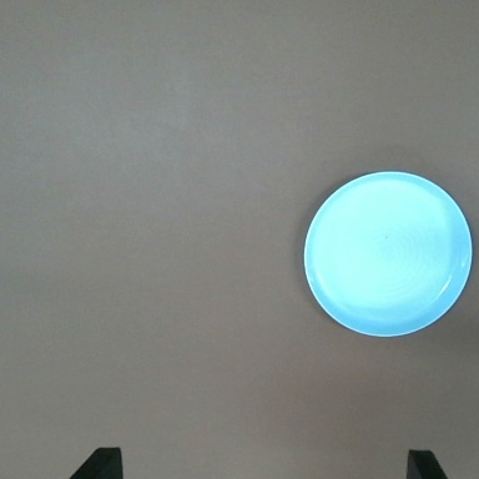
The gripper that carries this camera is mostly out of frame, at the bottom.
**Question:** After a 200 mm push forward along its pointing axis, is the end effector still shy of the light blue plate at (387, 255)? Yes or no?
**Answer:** yes

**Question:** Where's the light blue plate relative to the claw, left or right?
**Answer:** right

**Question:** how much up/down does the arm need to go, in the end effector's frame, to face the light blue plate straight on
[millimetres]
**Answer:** up: 73 mm

